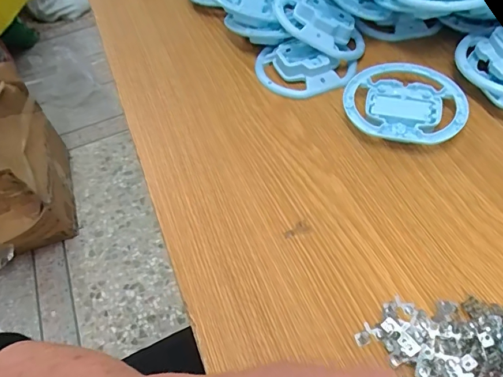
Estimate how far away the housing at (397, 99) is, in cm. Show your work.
Endpoints: (343, 94), (469, 112)
True size ≈ 11.6 cm
Size in the image = √((469 − 343)² + (112 − 94)²) = 127 px
Focal length ≈ 430 px
Distance = focal length × true size / size in the image = 430 × 11.6 / 127 = 39.3 cm
